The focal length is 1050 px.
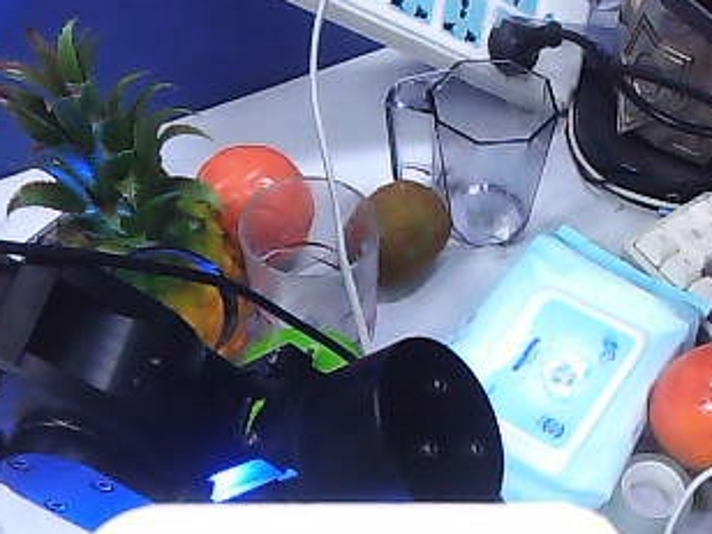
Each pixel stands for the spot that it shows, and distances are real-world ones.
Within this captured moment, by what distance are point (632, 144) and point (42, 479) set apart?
0.527 m

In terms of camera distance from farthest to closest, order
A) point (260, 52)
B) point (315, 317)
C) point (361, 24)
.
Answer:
point (260, 52) > point (361, 24) > point (315, 317)

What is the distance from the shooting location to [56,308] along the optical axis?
32.6 centimetres

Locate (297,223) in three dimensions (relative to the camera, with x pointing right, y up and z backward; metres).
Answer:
(-0.036, 0.027, -0.667)

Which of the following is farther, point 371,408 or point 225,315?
point 225,315

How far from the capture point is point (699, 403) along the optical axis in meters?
0.555

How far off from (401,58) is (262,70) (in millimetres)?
113

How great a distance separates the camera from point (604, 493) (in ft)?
1.795

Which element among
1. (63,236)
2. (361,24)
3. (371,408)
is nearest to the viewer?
(371,408)

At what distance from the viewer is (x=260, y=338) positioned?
0.630 m

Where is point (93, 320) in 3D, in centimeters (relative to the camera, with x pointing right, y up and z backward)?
(-7.8, -1.6, -32.5)

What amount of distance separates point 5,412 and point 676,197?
1.717 feet

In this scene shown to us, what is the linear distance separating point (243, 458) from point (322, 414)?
31 millimetres

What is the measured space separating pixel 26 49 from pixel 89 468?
18.48 inches

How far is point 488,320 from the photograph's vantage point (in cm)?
62.3

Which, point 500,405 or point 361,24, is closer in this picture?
point 500,405

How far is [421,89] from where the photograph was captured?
68.5cm

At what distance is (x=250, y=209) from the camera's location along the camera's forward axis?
0.628 metres

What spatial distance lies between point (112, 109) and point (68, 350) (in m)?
0.232

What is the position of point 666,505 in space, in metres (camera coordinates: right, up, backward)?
(0.174, -0.133, -0.567)

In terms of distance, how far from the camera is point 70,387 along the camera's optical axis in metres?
0.306

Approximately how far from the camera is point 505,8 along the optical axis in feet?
2.453

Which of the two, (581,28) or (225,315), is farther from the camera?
(581,28)
